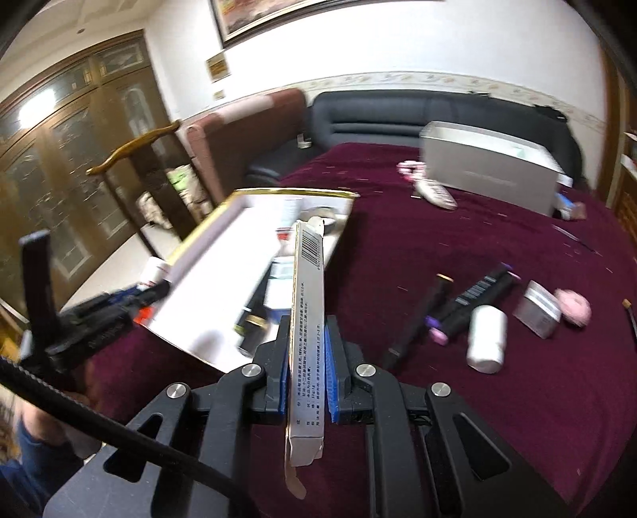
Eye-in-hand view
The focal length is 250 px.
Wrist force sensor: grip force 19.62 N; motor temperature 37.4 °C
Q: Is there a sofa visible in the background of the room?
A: Yes, there is.
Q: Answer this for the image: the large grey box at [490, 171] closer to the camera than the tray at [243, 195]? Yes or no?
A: yes
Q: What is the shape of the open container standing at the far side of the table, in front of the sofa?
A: Rectangular, like a box
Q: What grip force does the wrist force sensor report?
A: The reported grip force is 19.62 N.
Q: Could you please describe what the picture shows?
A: A black gripper holds a slim carton above a cloth-covered table scattered with small items, with a sofa, a wooden chair and ornate doors in the background.
